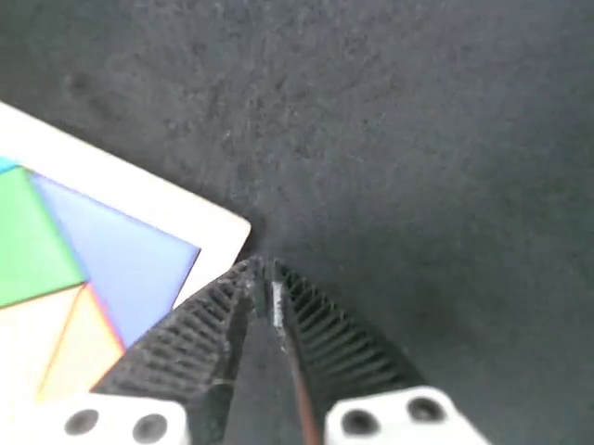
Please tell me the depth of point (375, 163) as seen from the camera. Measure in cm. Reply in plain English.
Point (375, 163) is at a depth of 12.4 centimeters.

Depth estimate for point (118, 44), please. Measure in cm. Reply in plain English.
Along the camera's viewing axis, point (118, 44) is 11.3 centimeters out.

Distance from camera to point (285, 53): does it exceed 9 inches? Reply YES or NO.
NO

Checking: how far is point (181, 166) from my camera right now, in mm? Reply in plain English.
Measured from the camera, point (181, 166) is 124 millimeters away.

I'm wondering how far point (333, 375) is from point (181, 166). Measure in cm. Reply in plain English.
Taking depth into account, point (181, 166) and point (333, 375) are 7.3 centimeters apart.

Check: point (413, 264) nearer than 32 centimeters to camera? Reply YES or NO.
YES

